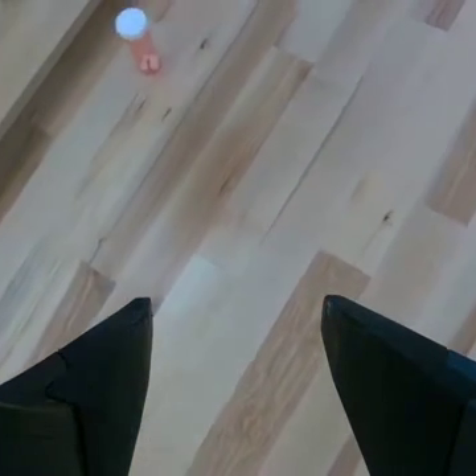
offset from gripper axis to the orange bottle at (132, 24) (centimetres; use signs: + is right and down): (-6, -10)
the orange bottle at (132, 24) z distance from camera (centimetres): 35
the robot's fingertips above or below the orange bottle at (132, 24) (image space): below
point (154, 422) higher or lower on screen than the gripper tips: lower
